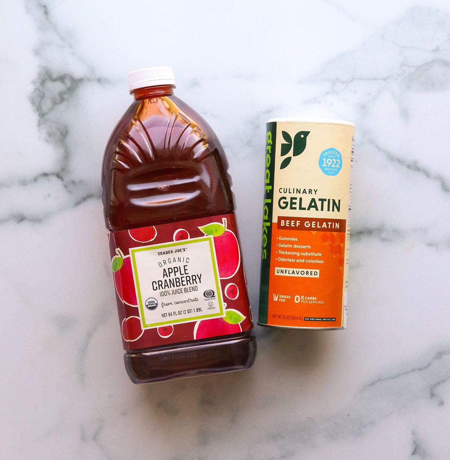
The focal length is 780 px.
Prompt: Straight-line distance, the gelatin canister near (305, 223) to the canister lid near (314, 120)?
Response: 91 mm

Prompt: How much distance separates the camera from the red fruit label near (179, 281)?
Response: 701 mm

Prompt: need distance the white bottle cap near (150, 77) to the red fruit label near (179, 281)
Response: 186 mm

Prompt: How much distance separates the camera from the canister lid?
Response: 688 mm

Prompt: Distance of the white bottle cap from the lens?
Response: 704 mm

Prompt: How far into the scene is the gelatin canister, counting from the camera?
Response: 699 mm

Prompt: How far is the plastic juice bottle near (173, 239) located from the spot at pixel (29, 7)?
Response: 284 mm

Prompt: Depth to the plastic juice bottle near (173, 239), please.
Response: 698 mm

